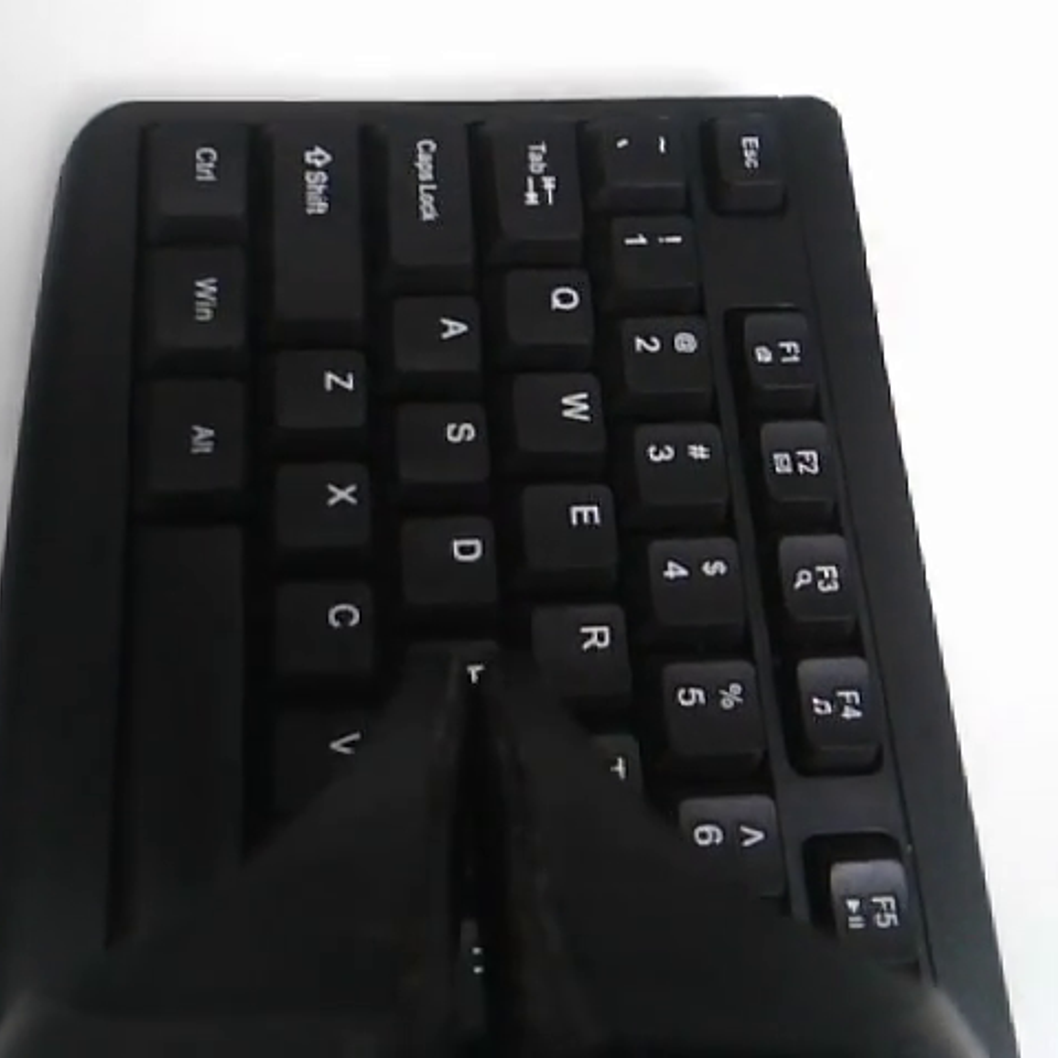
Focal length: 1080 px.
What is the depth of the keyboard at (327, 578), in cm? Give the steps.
True size: about 14.4 cm
Opposite edges: (3, 578), (922, 578)
Apparent size = 922 - 3 = 919 px
Depth = focal length * true size / apparent size = 1080 * 14.4 / 919 = 16.9 cm
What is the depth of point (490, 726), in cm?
9.8
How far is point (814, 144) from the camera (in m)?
0.198
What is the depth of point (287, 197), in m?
0.184
